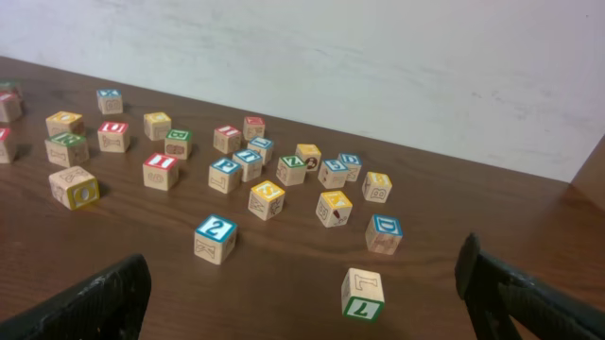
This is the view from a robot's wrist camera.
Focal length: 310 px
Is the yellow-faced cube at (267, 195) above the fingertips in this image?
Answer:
Yes.
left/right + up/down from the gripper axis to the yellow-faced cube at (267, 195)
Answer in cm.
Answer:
3.7 centimeters to the left, 10.1 centimeters down.
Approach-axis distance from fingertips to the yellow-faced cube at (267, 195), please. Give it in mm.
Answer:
233 millimeters.
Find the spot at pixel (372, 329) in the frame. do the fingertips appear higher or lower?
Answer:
Higher.
